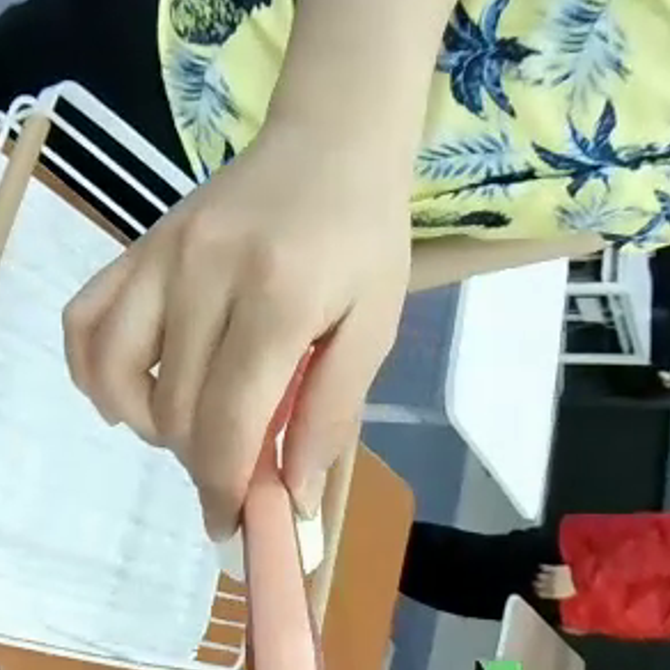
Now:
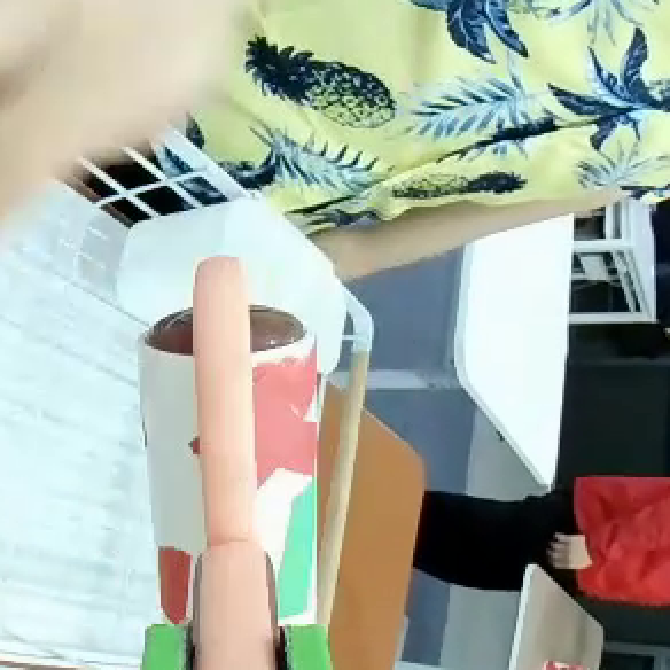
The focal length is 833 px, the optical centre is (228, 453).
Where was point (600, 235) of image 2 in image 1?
[596, 278]
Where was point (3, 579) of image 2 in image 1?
[37, 577]
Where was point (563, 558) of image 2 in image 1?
[548, 588]
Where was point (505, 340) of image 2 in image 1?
[495, 381]
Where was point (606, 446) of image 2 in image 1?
[596, 485]
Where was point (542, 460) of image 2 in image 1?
[527, 495]
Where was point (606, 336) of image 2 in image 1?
[599, 376]
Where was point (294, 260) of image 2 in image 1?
hidden
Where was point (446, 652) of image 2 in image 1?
out of view
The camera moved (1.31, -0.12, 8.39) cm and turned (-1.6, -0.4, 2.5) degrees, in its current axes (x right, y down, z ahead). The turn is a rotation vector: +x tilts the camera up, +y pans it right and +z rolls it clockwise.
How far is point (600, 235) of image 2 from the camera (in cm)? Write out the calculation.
In image 1: (596, 278)
Lens distortion: too large to triangulate
Depth ≈ 390.1 cm
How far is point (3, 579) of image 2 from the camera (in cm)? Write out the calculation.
In image 1: (37, 577)
Lens distortion: too large to triangulate
Depth ≈ 53.3 cm
